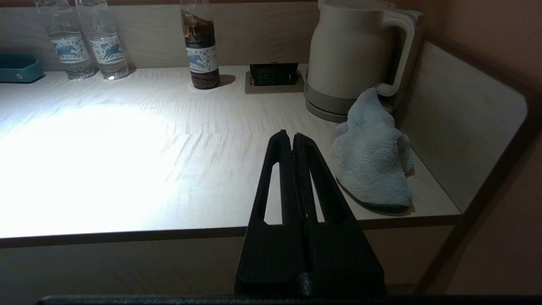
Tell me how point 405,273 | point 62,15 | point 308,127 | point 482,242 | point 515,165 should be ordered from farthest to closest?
point 62,15 > point 308,127 > point 405,273 > point 482,242 > point 515,165

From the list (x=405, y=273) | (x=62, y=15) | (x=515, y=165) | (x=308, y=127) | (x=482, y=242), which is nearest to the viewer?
(x=515, y=165)

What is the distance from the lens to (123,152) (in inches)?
17.08

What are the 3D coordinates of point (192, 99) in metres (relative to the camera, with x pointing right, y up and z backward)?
(-0.167, 0.116, -0.577)

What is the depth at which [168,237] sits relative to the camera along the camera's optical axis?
32.2cm

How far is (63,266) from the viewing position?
34.3 centimetres

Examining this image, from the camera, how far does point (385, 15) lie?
0.389 meters

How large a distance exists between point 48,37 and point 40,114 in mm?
259

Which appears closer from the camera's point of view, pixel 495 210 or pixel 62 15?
pixel 495 210

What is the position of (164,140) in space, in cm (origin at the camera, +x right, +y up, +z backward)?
(-18.2, 2.3, -45.9)

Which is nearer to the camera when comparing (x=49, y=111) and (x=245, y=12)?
(x=49, y=111)

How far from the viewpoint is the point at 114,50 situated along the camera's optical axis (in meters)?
0.635

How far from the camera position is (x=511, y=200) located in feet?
0.944

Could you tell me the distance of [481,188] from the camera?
0.987ft

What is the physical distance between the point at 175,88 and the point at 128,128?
0.171 meters

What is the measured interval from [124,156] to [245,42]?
0.422 meters

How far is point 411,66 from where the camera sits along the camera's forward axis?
0.405m

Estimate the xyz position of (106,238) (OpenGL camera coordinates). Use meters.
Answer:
(-0.193, -0.099, -0.317)

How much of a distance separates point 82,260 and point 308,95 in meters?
0.433

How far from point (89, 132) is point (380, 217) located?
0.490 meters

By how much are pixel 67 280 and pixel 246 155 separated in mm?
296

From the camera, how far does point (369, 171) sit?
34.1 cm

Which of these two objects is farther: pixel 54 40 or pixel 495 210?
pixel 54 40
